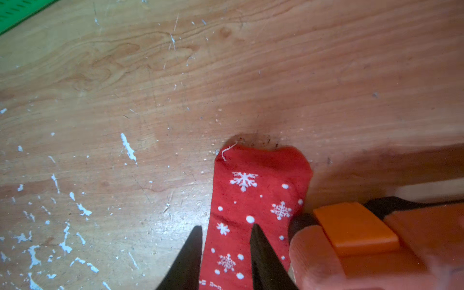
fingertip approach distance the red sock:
0.046 metres
